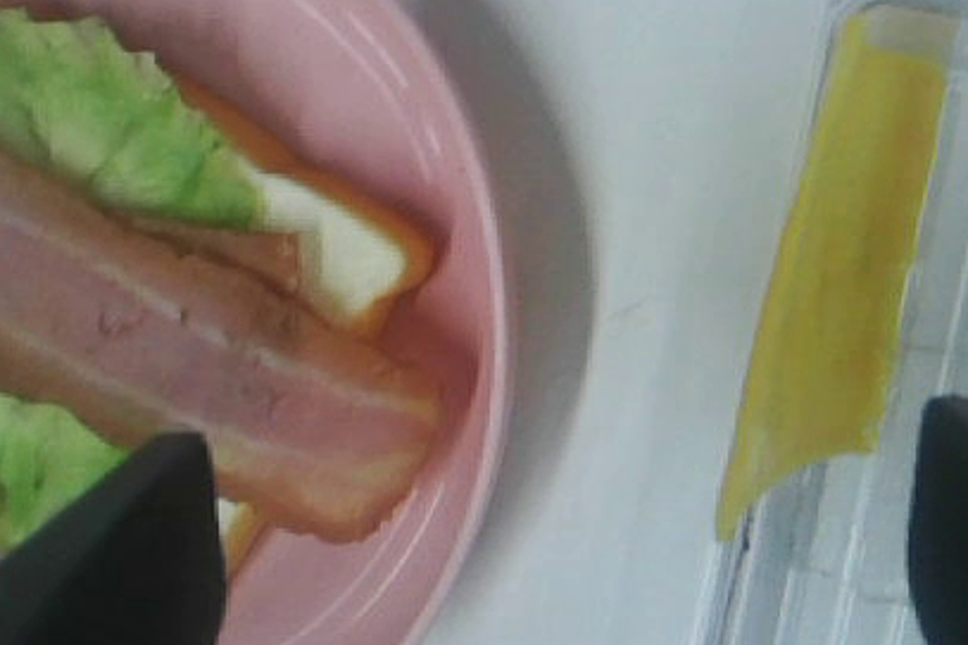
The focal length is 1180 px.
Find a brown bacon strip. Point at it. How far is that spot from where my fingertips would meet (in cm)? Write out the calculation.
Where the fingertips would meet: at (543, 501), depth ≈ 12.0 cm
Brown bacon strip: at (32, 296), depth ≈ 25.5 cm
Ahead = object depth - fingertip depth = 25.5 - 12.0 = 13.5 cm
Right of the fingertips ≈ -10.9 cm
Down from the fingertips ≈ -0.9 cm
Total distance = √(ahead² + right² + down²) = √(13.5² + (-10.9)² + (-0.9)²) = 17.4 cm
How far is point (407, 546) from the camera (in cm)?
26.4
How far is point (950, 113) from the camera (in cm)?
25.1
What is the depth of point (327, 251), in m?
0.252
